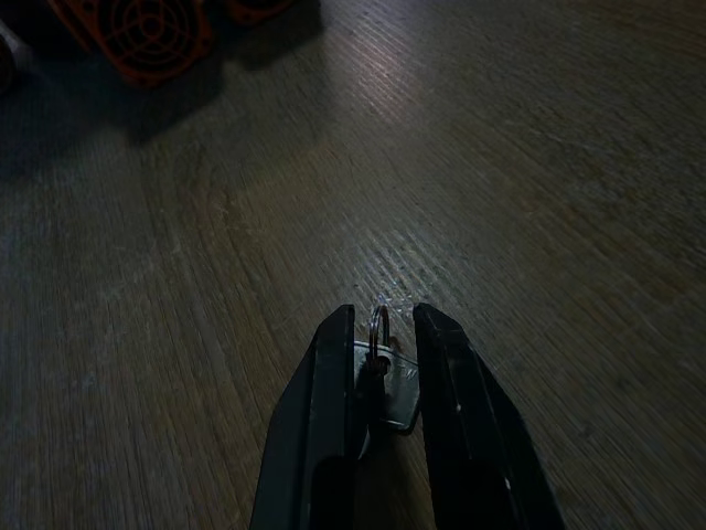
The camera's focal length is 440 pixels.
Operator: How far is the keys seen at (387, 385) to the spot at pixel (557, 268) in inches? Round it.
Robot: 2 in.
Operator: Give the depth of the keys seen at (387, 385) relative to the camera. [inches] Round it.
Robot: 4 in.
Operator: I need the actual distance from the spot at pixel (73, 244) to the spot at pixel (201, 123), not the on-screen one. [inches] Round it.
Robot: 3 in.
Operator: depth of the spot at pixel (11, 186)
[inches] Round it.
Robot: 9 in.
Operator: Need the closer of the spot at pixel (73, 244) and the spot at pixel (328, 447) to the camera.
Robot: The spot at pixel (328, 447).
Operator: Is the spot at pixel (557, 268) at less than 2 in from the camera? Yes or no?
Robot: No.
